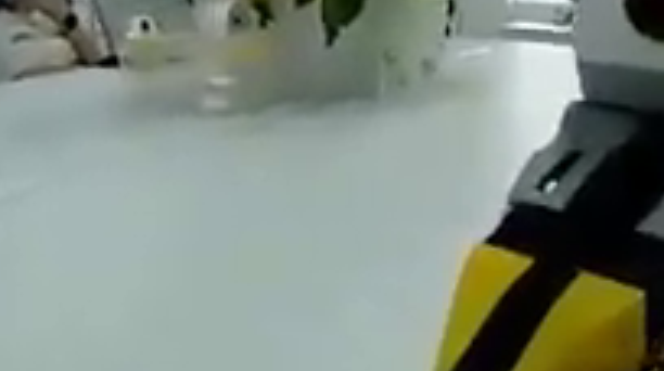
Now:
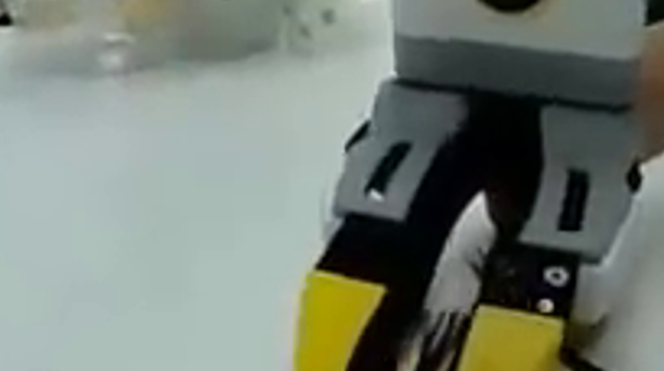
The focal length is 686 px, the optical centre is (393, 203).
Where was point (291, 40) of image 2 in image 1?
[390, 89]
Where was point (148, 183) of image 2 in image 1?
[244, 212]
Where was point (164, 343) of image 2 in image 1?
[244, 350]
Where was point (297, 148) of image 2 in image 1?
[392, 186]
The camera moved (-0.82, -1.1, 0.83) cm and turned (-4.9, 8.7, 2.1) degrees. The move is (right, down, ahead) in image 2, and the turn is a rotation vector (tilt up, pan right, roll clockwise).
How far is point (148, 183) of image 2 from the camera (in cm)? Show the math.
Match in image 1: (244, 212)
Lens distortion: too large to triangulate
Estimated depth: about 31.9 cm
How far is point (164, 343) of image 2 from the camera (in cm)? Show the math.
Match in image 1: (244, 350)
Lens distortion: too large to triangulate
Estimated depth: about 19.3 cm
